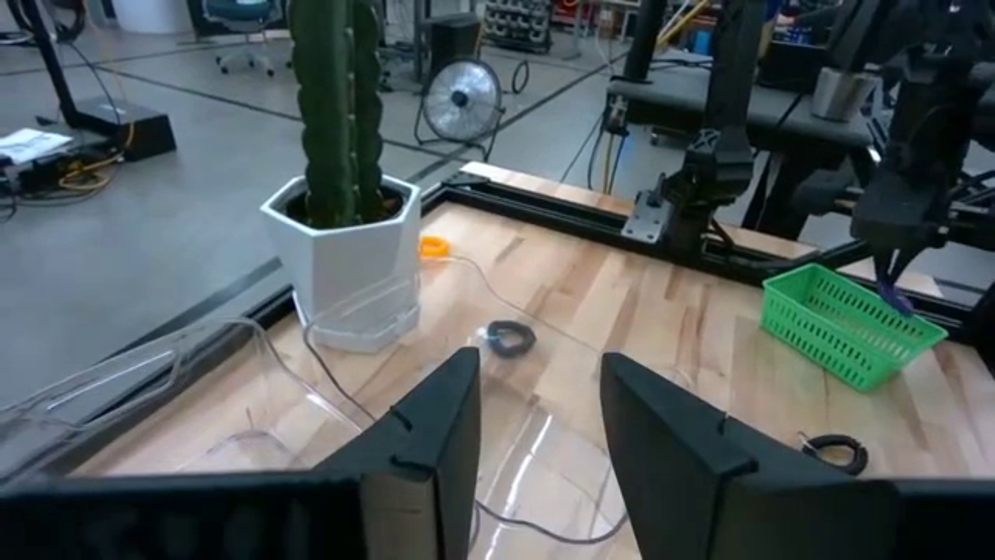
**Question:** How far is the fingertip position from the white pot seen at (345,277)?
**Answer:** Measured at the fingertips, my distance to the white pot seen at (345,277) is 36.9 centimetres.

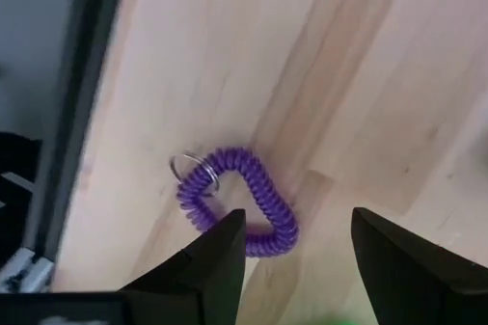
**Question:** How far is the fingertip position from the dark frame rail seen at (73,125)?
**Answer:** Measured at the fingertips, my distance to the dark frame rail seen at (73,125) is 11.4 centimetres.

